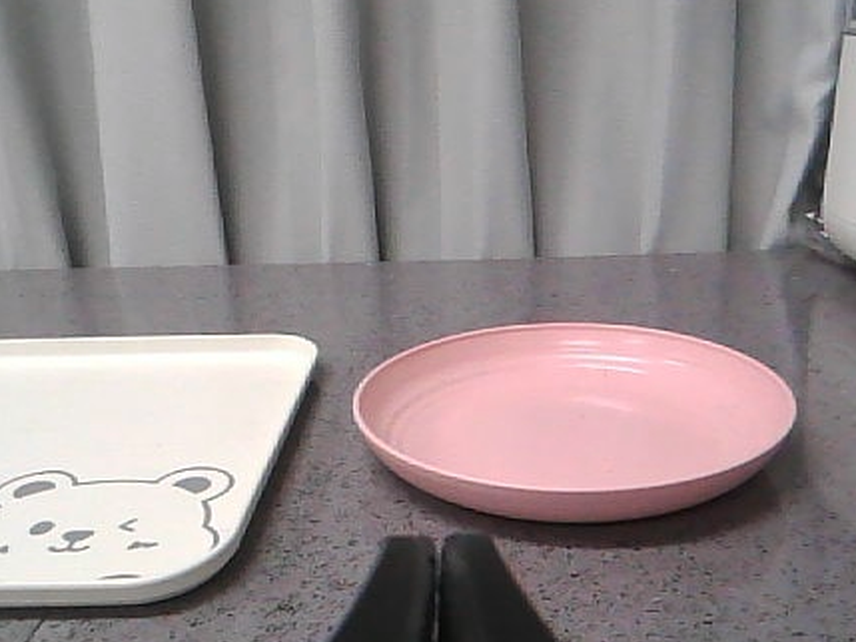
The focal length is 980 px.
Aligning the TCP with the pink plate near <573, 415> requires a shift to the right.
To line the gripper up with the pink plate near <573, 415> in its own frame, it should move 6.9 centimetres to the right and 12.8 centimetres down.
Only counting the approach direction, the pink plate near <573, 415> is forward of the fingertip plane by 34.2 centimetres.
